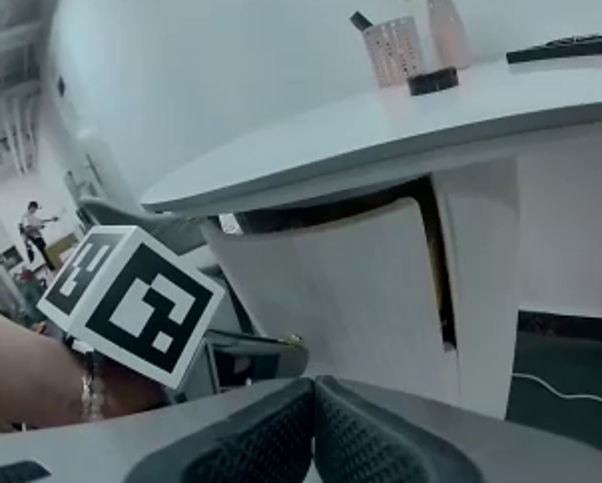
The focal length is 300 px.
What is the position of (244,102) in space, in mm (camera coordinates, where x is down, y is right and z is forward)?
(-497, -207, 1017)

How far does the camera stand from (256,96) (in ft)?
3.184

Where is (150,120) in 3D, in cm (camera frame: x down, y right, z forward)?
(-66.0, -83.9, 151.0)

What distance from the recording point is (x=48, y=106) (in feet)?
9.609

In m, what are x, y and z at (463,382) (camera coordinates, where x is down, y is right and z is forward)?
(0.196, 0.222, 0.367)

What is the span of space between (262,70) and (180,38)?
1.549 ft

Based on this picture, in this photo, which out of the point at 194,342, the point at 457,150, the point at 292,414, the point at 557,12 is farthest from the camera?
the point at 557,12

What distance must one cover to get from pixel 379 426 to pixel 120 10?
1892 millimetres

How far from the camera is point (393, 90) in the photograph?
15.60 inches

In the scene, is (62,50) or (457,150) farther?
(62,50)

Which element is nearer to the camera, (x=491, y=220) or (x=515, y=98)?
(x=515, y=98)

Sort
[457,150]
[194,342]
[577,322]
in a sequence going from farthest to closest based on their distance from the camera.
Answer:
[577,322] → [194,342] → [457,150]

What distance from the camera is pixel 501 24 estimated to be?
45.7cm

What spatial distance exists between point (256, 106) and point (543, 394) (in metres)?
1.236

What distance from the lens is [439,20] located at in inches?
16.07

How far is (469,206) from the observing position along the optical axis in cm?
25.3

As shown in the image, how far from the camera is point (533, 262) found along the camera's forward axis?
0.669 meters

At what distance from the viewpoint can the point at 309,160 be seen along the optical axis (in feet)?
0.507

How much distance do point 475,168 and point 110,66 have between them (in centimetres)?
208.0

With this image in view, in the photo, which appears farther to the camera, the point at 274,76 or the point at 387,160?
the point at 274,76

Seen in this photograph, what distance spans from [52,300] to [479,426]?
204 mm

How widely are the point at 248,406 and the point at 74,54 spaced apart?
2.814 metres

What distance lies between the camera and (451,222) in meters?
0.254
